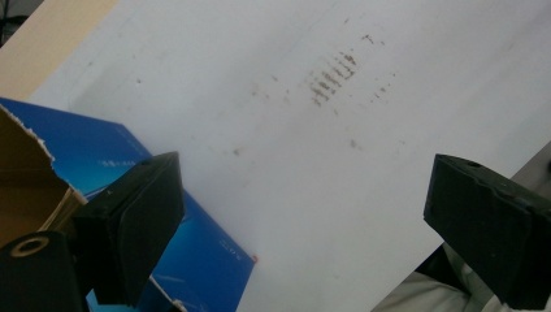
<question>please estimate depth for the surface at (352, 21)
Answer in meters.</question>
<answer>0.345 m.</answer>
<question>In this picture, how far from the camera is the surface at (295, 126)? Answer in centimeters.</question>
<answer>34.9 cm.</answer>
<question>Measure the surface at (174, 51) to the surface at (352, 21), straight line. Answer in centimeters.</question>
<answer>22.5 cm.</answer>
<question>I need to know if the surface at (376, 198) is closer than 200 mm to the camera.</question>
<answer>No.</answer>
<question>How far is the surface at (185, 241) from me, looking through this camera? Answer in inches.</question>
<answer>10.3 in.</answer>
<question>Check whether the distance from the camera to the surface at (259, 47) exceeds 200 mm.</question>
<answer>Yes.</answer>
